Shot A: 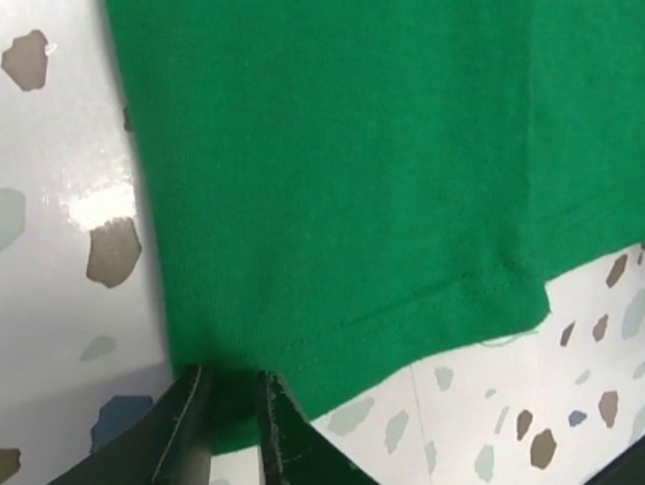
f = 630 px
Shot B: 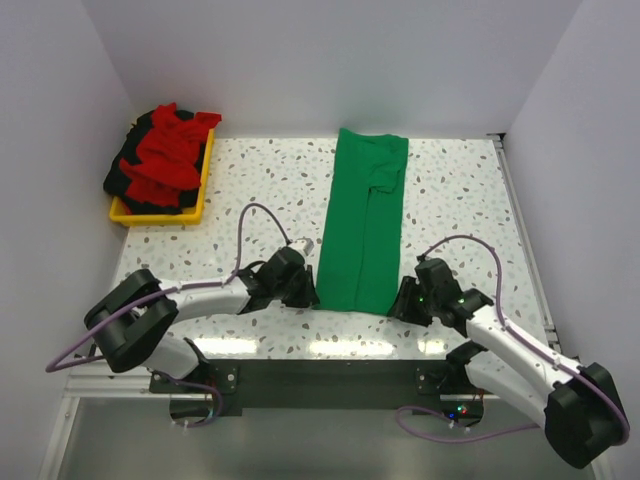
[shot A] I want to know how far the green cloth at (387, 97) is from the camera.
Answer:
16.0 centimetres.
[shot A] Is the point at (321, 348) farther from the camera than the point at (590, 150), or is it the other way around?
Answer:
The point at (590, 150).
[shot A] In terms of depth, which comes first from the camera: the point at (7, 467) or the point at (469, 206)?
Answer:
The point at (7, 467).
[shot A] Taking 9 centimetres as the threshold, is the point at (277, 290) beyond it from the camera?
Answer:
Yes.
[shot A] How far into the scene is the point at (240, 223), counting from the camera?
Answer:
14.5 centimetres.
